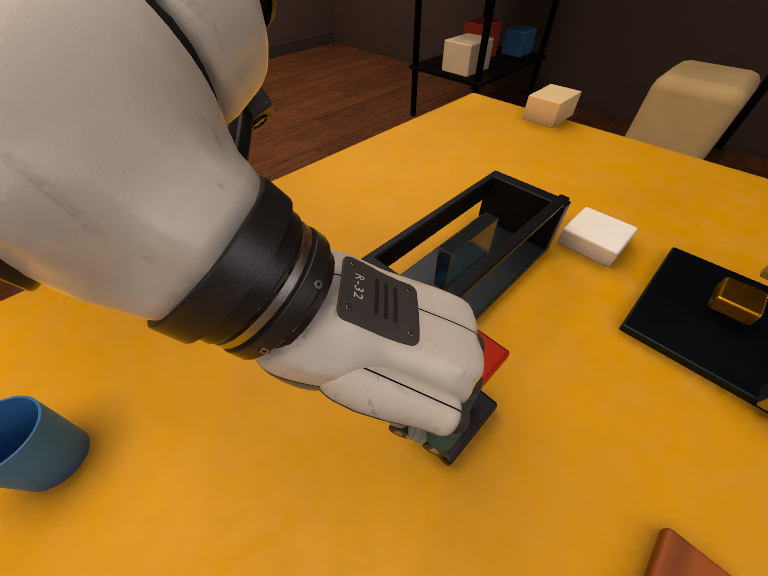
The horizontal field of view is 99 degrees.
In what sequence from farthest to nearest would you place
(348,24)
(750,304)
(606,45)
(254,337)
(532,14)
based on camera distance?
1. (348,24)
2. (532,14)
3. (606,45)
4. (750,304)
5. (254,337)

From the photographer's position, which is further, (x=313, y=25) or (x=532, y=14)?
(x=313, y=25)

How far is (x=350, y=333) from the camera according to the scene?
12.7 centimetres

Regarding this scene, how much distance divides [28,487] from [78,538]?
63mm

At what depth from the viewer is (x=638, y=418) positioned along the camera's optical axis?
1.096 feet

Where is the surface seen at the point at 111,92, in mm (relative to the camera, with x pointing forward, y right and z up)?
(74, -61, 44)

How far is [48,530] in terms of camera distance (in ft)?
0.917

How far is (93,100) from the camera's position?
0.234ft

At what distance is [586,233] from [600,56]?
2985 mm

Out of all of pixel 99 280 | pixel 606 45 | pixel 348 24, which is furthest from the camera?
pixel 348 24

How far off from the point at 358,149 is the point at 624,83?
2882mm

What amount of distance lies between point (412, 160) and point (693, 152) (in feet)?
5.509

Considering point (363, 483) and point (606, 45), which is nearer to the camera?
point (363, 483)

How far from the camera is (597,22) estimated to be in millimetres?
2431

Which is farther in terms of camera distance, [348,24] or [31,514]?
[348,24]

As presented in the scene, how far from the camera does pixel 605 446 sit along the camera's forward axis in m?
0.317

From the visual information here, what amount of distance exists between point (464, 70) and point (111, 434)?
2.605 metres

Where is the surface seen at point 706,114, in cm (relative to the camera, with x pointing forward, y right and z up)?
(144.8, 142.2, 76.5)

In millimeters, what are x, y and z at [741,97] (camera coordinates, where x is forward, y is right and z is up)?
(1367, 1488, 793)

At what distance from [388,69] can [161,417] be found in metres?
4.126

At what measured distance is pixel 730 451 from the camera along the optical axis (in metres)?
0.313

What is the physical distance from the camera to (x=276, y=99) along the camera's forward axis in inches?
119.84

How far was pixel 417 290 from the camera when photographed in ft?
0.532
